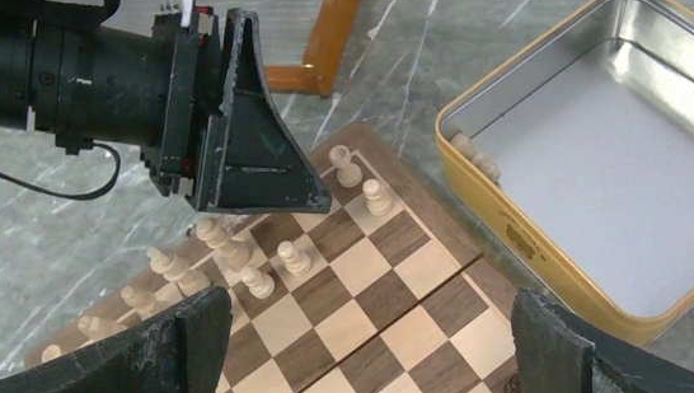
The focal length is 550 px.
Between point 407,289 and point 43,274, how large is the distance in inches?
11.85

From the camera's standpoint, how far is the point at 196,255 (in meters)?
0.39

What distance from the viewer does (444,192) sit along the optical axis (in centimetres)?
39.3

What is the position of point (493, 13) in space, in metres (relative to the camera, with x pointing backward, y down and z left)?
(-0.466, -0.154, -0.124)

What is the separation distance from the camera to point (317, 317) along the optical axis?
34.3 centimetres

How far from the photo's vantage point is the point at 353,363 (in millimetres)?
321

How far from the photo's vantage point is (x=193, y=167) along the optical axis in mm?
289

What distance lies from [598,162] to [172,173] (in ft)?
0.90

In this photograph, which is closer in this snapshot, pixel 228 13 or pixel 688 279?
pixel 228 13

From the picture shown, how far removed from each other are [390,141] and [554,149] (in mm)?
122

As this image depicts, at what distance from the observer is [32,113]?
26.4 cm

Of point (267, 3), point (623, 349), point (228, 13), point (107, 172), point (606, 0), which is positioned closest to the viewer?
point (623, 349)

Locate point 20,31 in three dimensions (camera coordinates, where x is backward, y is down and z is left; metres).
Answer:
(-0.251, -0.070, 0.139)

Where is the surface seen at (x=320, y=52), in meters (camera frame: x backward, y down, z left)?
(-0.451, -0.114, 0.020)

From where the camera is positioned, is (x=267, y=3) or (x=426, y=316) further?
(x=267, y=3)

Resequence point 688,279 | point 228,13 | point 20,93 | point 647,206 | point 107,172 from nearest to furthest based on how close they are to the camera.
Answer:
point 20,93 → point 228,13 → point 688,279 → point 647,206 → point 107,172

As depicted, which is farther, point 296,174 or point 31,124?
point 296,174

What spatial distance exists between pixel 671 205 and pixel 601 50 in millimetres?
138

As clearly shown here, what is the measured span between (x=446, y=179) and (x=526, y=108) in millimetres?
85

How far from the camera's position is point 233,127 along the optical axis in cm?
28.8

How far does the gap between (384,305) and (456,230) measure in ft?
0.22

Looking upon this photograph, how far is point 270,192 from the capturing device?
313 millimetres

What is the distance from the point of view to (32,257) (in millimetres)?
464
